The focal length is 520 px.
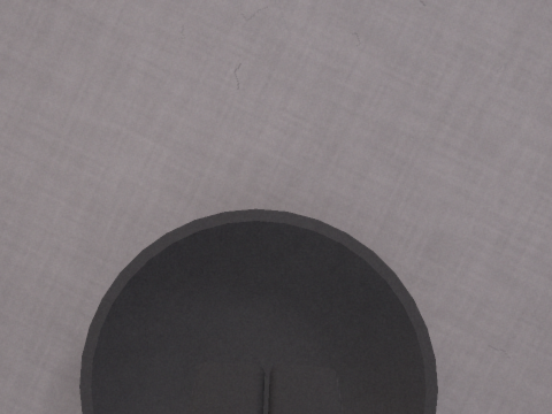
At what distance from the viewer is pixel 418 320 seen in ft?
0.429

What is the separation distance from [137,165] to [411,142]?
8.2cm

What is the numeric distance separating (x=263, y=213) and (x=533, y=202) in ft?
0.268

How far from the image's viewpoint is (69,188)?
15.6cm

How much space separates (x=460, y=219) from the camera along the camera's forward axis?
15.4 cm

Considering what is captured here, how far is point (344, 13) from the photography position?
6.03 inches

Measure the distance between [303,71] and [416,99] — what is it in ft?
0.113

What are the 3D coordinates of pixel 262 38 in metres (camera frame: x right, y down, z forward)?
(-0.004, -0.050, 0.154)

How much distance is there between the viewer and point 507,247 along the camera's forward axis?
0.154m

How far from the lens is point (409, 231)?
0.154m

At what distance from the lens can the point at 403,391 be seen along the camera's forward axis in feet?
0.455

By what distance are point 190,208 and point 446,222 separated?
7.6cm

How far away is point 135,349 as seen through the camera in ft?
0.474

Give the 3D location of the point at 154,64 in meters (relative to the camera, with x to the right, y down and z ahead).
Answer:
(-0.036, -0.042, 0.155)
